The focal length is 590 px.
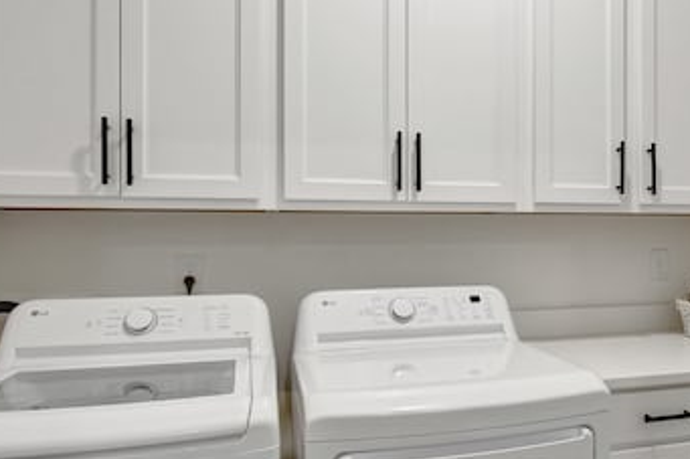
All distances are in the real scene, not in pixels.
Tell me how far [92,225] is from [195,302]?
50cm

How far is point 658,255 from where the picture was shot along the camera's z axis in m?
2.22

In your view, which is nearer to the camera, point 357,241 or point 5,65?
point 5,65

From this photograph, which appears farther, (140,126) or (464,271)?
(464,271)

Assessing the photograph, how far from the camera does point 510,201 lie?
181cm

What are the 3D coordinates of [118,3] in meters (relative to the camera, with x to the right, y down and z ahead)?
(-0.57, -0.59, 1.68)

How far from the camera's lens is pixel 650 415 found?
1.53 meters

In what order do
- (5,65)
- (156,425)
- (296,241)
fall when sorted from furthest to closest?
(296,241), (5,65), (156,425)

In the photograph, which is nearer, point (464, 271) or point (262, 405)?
point (262, 405)

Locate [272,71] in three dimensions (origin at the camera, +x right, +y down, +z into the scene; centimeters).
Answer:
(-19, -44, 173)

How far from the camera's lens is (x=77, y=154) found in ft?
5.56

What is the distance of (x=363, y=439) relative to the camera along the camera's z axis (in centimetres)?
121

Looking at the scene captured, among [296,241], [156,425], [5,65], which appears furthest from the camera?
[296,241]

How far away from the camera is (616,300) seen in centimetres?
219

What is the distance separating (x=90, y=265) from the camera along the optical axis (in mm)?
2016

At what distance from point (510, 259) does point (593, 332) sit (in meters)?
0.44

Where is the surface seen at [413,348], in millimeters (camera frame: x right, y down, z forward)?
(212, 352, 1741)

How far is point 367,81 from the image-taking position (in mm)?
1759

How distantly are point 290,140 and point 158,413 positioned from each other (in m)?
0.82

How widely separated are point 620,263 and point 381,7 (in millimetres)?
1336

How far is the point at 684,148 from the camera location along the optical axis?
188 cm

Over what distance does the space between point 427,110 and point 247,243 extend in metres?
0.74

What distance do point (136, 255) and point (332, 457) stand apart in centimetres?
108
